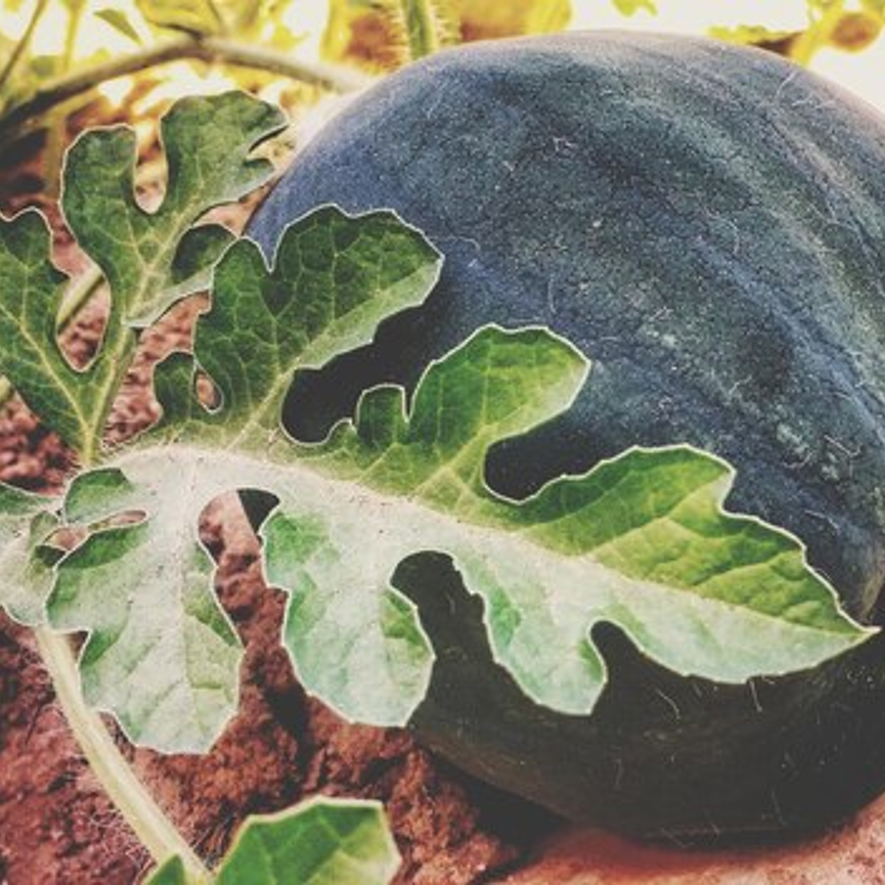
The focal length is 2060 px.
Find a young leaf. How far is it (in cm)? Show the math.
Position in the image: (406, 511)
Edges: (81, 481), (866, 632)
Size in the image = √((866 - 81)² + (632 - 481)²) = 799 px
True size ≈ 19.5 cm
Distance from the camera = focal length · true size / size in the image = 2060 · 19.5 / 799 = 50.3 cm
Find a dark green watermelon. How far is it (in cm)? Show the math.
Position in the image: (717, 350)
Edges: (559, 41), (876, 788)
Size in the image = √((876 - 559)² + (788 - 41)²) = 811 px
True size ≈ 22.1 cm
Distance from the camera = focal length · true size / size in the image = 2060 · 22.1 / 811 = 56.1 cm
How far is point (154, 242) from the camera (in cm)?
59.2
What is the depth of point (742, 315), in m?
0.54
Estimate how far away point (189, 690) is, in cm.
50.7
